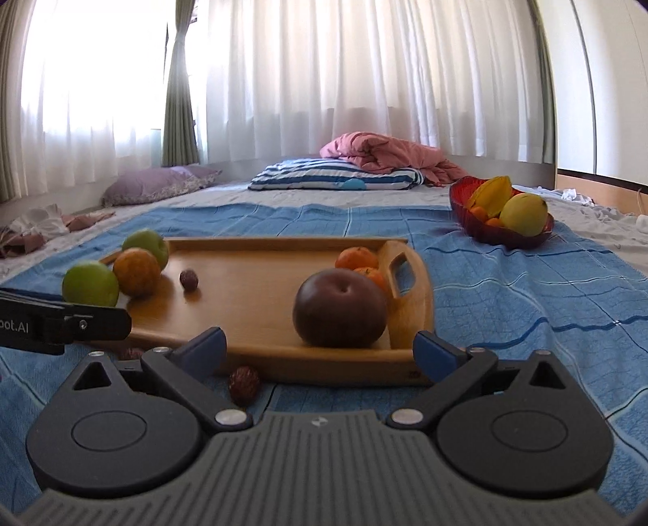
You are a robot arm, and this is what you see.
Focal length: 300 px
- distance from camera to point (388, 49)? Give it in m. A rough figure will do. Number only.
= 1.40
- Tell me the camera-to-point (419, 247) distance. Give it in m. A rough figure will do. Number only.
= 0.42
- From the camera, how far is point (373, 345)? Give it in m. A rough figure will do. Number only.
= 0.20
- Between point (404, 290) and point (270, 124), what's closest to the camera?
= point (404, 290)
